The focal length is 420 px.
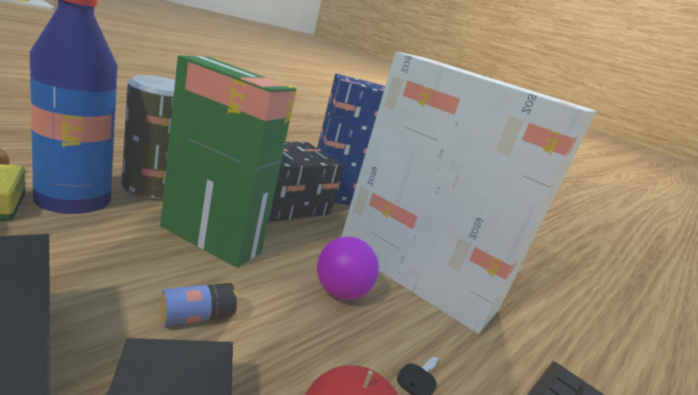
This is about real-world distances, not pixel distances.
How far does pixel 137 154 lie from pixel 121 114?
30.1cm

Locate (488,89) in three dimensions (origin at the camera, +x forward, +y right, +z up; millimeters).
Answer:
(350, 116, 90)

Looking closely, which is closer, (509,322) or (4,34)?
(509,322)

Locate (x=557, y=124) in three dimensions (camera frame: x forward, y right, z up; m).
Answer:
(0.324, 0.161, 0.056)

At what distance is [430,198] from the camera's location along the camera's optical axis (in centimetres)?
39.8

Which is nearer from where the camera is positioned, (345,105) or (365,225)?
(365,225)

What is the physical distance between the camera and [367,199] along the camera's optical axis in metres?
0.442

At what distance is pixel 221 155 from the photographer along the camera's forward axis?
361 millimetres

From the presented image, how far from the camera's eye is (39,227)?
0.366m

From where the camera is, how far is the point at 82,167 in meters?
0.384

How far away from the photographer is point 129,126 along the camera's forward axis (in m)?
0.429

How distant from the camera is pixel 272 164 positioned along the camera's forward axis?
0.371 metres

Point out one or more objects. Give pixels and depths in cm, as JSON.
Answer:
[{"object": "box", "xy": [224, 156], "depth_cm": 36.0}, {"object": "battery", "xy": [197, 304], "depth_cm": 30.1}, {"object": "key", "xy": [418, 378], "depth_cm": 31.6}]

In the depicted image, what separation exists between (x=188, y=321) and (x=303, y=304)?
0.326 ft

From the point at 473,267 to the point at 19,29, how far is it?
1248 millimetres

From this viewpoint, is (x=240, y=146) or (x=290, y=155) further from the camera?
(x=290, y=155)

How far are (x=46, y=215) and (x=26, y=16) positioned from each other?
1.211 meters

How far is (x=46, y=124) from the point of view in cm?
36.1
